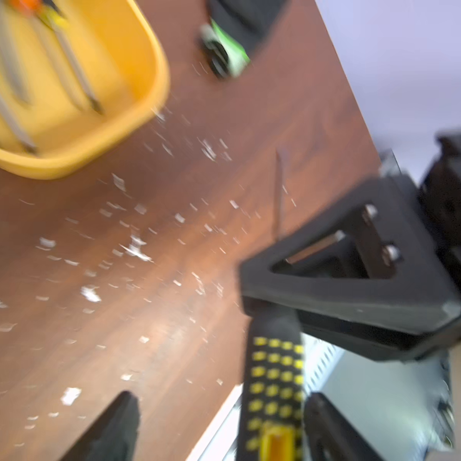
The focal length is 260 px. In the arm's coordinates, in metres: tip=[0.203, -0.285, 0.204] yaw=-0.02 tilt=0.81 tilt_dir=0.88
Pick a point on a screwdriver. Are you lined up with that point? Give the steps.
Screwdriver: at (276, 375)
Where the gripper would land if lowered straight down: (113, 329)
Offset right in the picture ≈ 0.019 m
Offset up in the picture ≈ 0.005 m, ignoring height (the point only appears below the landing spot because of the viewpoint)
Picture right, in the arm's axes = (cos(yaw), sin(yaw)) = (cos(-0.02), sin(-0.02)) = (1.000, -0.020)
Picture up, in the arm's axes = (-sin(yaw), cos(yaw)) = (0.020, 1.000)
Move = offset right × picture right + offset up × picture up = 0.019 × (1.000, -0.020) + 0.005 × (0.020, 1.000) = (0.019, 0.005) m
New position = tip + move = (0.203, -0.285) + (0.019, 0.005) = (0.222, -0.280) m
Length of the move = √(0.019² + 0.005²) = 0.01965 m
Lined up (within 0.02 m)? 0.01965 < 0.02, so yes
